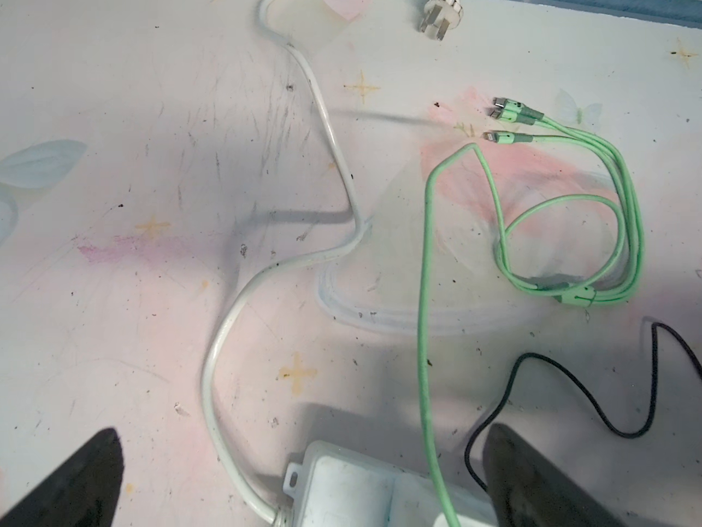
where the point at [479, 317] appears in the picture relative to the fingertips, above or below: Above
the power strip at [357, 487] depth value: 21.5 centimetres
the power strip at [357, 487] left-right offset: Right by 3.5 centimetres
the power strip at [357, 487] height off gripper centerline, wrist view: Down by 13.4 centimetres
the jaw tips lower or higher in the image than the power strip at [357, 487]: Higher
